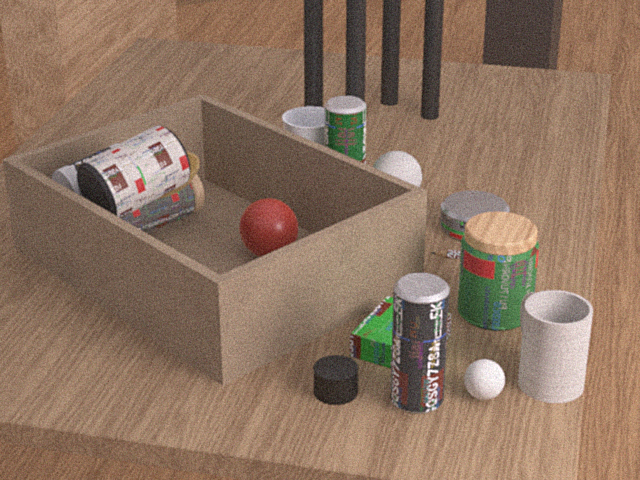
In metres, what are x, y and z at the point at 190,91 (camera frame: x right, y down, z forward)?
(-0.206, -0.236, 1.983)

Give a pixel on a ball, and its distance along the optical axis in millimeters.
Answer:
(484, 379), 1222 millimeters

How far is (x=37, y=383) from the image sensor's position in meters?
1.272

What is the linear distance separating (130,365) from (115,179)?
0.207m

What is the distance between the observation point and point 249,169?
160.6cm

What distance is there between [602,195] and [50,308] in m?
1.911

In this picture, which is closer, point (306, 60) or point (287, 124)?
point (287, 124)

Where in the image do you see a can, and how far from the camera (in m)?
[419,342], 1.180 m

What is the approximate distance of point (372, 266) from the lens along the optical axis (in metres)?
1.371

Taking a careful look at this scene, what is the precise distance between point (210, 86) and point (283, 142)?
50.1 centimetres

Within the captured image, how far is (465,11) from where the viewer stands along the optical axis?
428.8cm

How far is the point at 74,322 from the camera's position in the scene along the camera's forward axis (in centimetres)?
137.5

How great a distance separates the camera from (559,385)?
4.037 ft

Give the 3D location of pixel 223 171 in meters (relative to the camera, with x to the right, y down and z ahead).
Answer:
(-0.128, -0.091, 1.650)

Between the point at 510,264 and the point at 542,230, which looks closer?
the point at 510,264

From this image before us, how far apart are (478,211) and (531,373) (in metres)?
0.340

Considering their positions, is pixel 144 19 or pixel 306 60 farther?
pixel 144 19

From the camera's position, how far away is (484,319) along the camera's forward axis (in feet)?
4.422

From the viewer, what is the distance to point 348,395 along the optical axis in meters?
1.236
